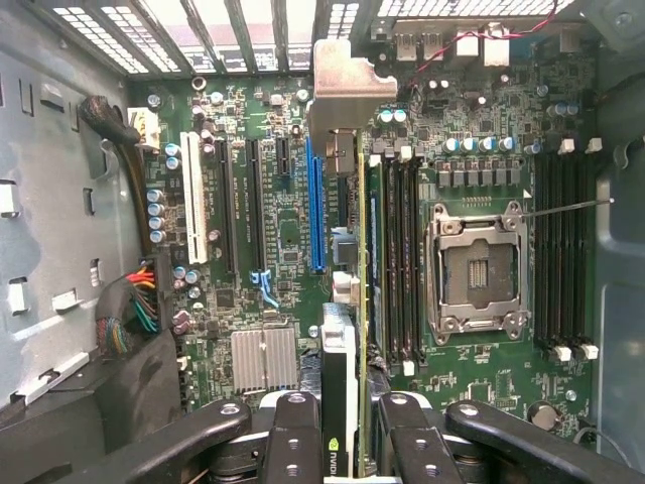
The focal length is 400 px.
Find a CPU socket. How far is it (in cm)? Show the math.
Location: (476, 254)
Opposite edges: (475, 217), (478, 331)
Size in the image = √((478 - 475)² + (331 - 217)²) = 114 px
True size ≈ 8.3 cm
Distance = focal length · true size / size in the image = 400 · 8.3 / 114 = 29.1 cm
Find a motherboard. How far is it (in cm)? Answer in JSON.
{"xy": [474, 322], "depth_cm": 28.8}
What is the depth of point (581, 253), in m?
0.291
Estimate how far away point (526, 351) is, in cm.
29.8
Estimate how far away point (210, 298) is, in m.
0.279
